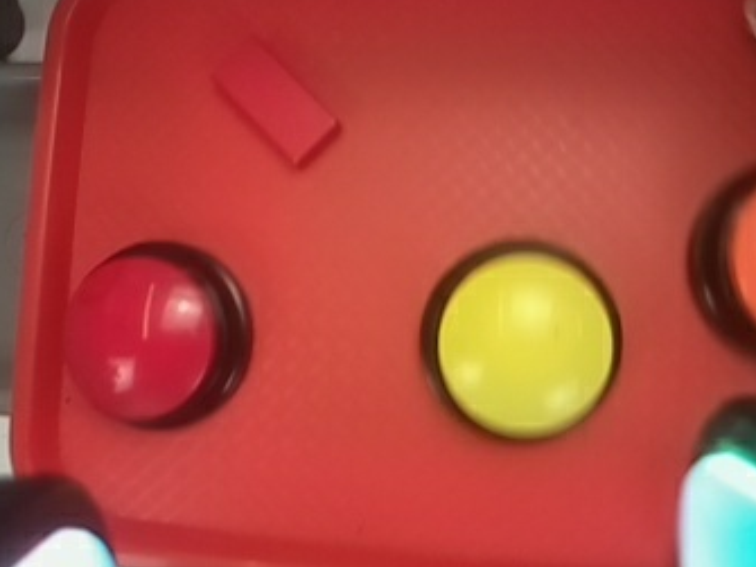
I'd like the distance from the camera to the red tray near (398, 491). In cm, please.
approximately 33.2 centimetres
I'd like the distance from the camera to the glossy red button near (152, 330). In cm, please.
approximately 31.6 centimetres
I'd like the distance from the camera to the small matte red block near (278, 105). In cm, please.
approximately 33.9 centimetres
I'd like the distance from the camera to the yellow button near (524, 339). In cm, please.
approximately 30.3 centimetres
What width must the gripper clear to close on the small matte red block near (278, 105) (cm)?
approximately 2.9 centimetres
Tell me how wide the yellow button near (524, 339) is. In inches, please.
approximately 3.2 inches
